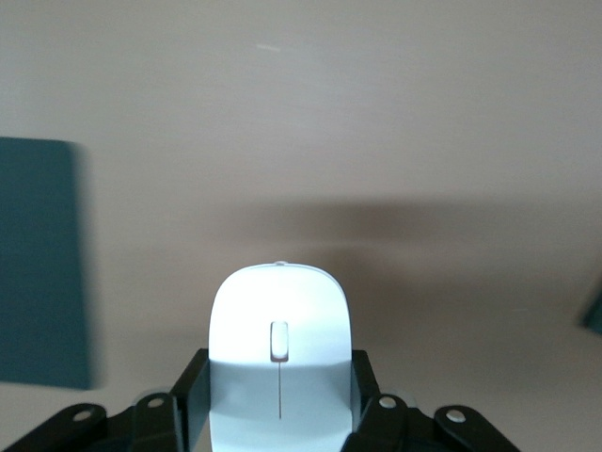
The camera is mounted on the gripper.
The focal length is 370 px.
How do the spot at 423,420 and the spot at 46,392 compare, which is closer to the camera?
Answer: the spot at 423,420
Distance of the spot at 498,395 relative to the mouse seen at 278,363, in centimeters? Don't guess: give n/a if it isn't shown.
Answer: approx. 22.0 centimeters
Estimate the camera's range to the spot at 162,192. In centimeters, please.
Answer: approx. 26.3 centimeters
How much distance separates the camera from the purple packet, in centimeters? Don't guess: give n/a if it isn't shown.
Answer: n/a
